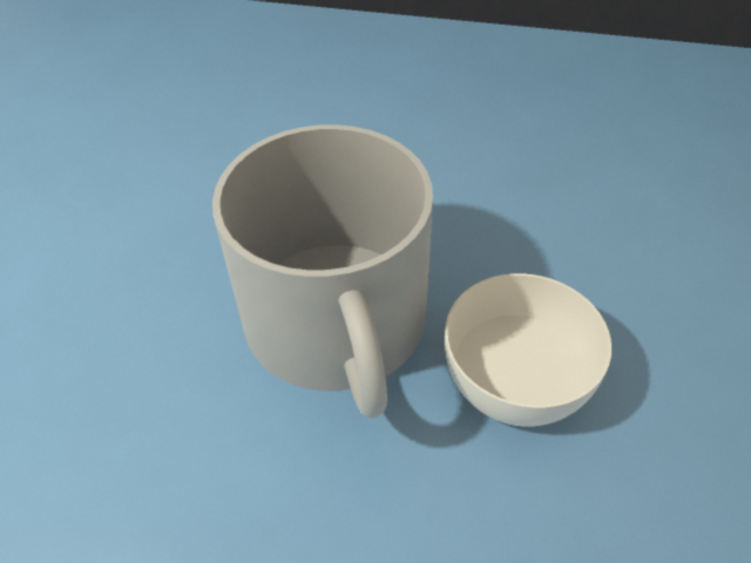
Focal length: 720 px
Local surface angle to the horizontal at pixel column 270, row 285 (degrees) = 90
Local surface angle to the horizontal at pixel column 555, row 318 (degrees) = 68
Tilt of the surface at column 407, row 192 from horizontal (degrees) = 90
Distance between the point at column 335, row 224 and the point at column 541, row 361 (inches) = 5
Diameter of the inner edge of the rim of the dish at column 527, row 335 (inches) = 3
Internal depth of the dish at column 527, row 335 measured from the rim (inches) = 1
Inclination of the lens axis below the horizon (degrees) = 50
